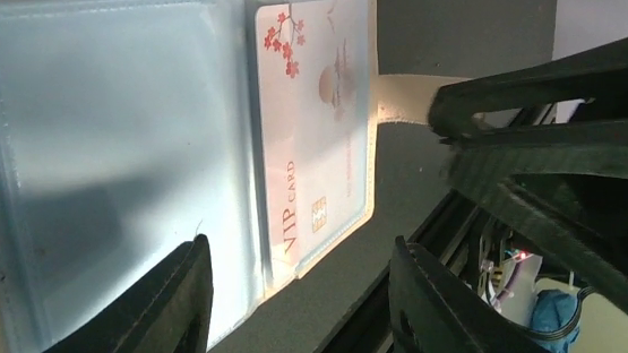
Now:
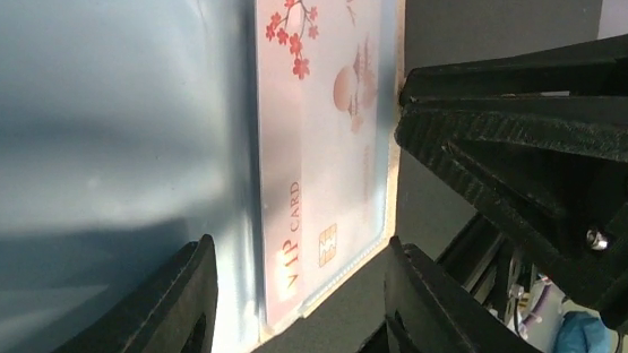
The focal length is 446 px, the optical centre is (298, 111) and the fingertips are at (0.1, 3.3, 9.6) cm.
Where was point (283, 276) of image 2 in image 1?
[283, 240]
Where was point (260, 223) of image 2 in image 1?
[264, 195]
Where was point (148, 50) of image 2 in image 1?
[177, 60]
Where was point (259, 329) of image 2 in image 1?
[264, 286]
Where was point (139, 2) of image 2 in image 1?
[170, 25]
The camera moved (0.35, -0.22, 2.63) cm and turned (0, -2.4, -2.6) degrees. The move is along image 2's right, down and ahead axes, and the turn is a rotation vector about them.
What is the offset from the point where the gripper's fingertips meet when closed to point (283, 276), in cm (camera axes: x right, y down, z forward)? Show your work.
In image 1: (283, 240)
Lens distortion: small
With the camera's turn undone = (283, 240) rotated by (0, 2.4, 2.6) degrees = (296, 240)
Parallax in y = 240 − 276 = -36 px
Pixels from centre = 240 − 111 = 129 px
Depth = (focal length × move down − pixels from centre × move ahead) ÷ parallax = (446 × (-0.22) − 129 × 2.63) ÷ (-36) = (-98.12 − 339.27) ÷ (-36) = -437.39 ÷ (-36) = 12.1 cm
Right of the camera = (x − centre x) × depth ÷ focal length = (283 − 298) × 12.1 ÷ 446 = -0.4 cm
Down from the camera = (y − centre y) × depth ÷ focal length = (276 − 111) × 12.1 ÷ 446 = 4.5 cm
From the fingertips = (right, down, depth) − fingertips = (-0.4, 4.5, 12.1) − (0.1, 3.3, 9.6) = (-0.5, 1.2, 2.5) cm
Would closing now pinch that exact spot? no
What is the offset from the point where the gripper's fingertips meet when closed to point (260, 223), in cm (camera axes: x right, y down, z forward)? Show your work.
In image 1: (264, 195)
Lens distortion: small
With the camera's turn undone = (264, 195) rotated by (0, 2.4, 2.6) degrees = (279, 194)
Parallax in y = 194 − 223 = -29 px
Pixels from centre = 194 − 111 = 83 px
Depth = (focal length × move down − pixels from centre × move ahead) ÷ parallax = (446 × (-0.22) − 83 × 2.63) ÷ (-29) = (-98.12 − 218.29) ÷ (-29) = -316.41 ÷ (-29) = 10.9 cm
Right of the camera = (x − centre x) × depth ÷ focal length = (260 − 298) × 10.9 ÷ 446 = -0.9 cm
Down from the camera = (y − centre y) × depth ÷ focal length = (223 − 111) × 10.9 ÷ 446 = 2.7 cm
From the fingertips = (right, down, depth) − fingertips = (-0.9, 2.7, 10.9) − (0.1, 3.3, 9.6) = (-1.0, -0.6, 1.3) cm
Would closing now pinch that exact spot? maybe
